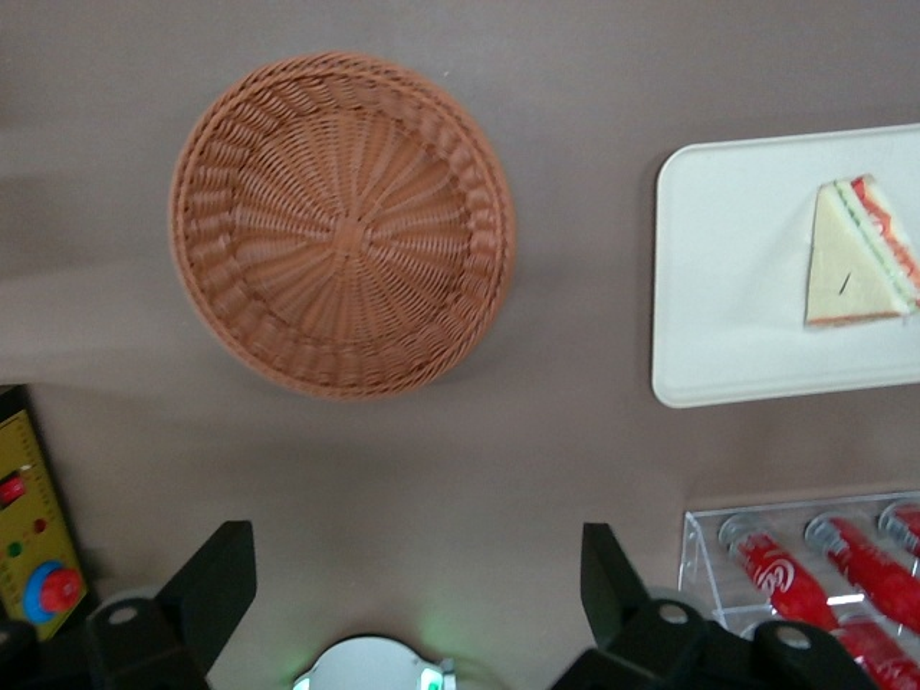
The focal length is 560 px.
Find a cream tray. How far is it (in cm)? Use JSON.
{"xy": [719, 288], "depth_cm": 56.5}
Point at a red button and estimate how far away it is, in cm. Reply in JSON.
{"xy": [61, 590], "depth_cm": 57.3}
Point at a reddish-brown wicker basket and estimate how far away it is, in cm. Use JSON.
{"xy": [342, 223], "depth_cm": 51.1}
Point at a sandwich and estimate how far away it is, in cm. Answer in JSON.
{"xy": [860, 258], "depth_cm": 49.8}
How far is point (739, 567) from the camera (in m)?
0.664
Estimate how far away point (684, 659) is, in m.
0.092
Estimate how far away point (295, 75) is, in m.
0.430
